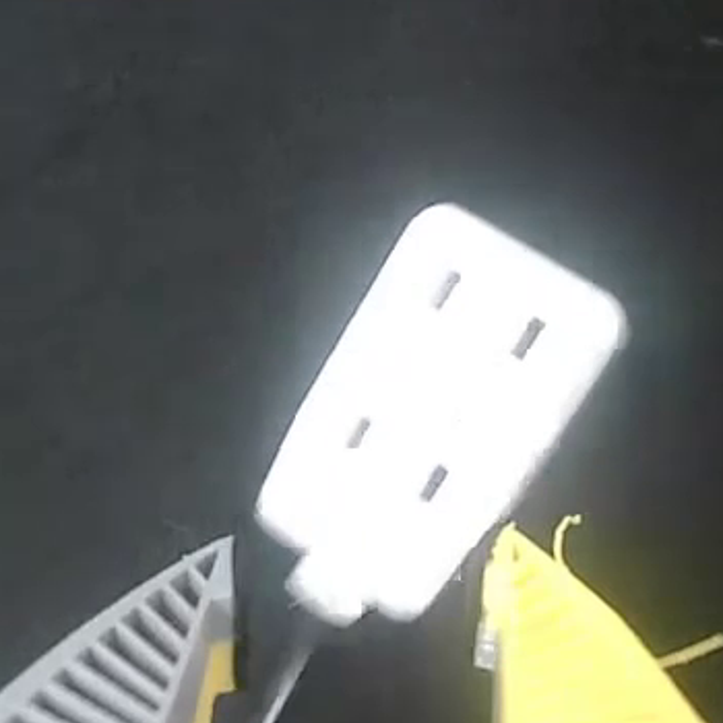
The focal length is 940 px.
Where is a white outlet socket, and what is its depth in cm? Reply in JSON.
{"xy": [445, 395], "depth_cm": 13.4}
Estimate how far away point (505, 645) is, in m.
0.104
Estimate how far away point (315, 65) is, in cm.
14.2
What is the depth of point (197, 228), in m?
0.143
